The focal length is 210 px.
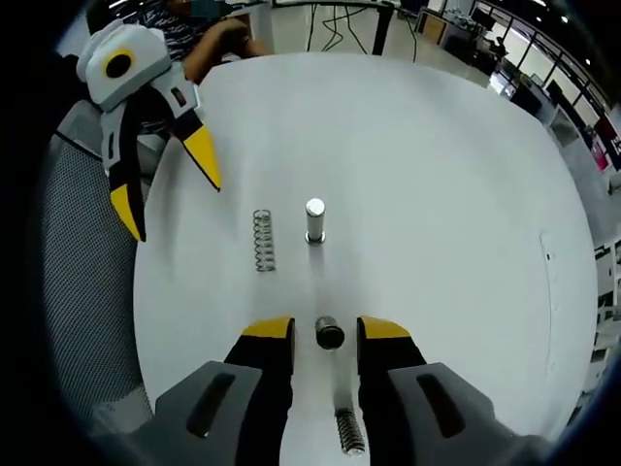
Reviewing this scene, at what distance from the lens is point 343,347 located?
0.145 m

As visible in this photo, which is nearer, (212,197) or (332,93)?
(212,197)

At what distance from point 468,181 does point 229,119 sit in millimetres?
329

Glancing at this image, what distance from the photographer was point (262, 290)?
160 millimetres

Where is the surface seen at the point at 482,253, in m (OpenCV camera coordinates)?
(0.183, 0.027, 0.174)

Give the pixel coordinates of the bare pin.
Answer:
(315, 220)

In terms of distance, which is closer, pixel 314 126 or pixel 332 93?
pixel 314 126

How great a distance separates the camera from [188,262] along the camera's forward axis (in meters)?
0.166

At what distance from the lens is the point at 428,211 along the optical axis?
0.624 feet

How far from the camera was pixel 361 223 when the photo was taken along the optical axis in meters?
0.183

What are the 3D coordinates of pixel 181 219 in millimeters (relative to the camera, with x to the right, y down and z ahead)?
(-143, -11, 182)

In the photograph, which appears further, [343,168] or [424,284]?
[343,168]

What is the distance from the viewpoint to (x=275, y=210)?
0.187 metres

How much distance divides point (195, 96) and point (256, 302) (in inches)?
7.11

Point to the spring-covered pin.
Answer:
[347, 430]

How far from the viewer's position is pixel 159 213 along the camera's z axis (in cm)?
18.4

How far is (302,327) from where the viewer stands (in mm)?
150

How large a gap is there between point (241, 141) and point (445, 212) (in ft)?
0.812

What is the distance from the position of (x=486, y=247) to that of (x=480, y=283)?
1.79 inches
